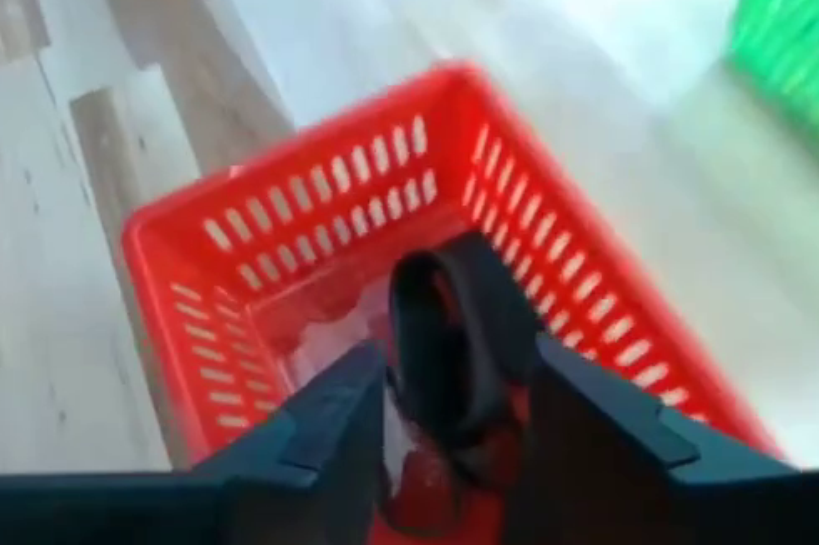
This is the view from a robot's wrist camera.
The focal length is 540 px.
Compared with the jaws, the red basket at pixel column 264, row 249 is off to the left.
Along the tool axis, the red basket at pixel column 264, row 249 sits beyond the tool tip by 2.9 in.
